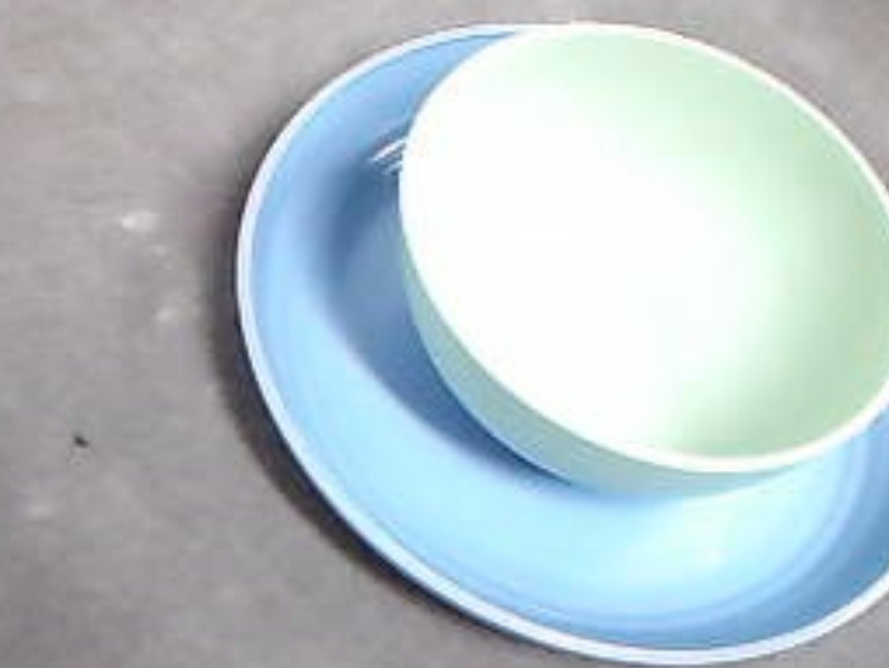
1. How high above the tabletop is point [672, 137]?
1.3 inches
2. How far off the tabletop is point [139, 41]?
0.0 inches
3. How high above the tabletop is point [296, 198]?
0.7 inches
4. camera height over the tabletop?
13.7 inches
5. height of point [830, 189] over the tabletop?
1.9 inches
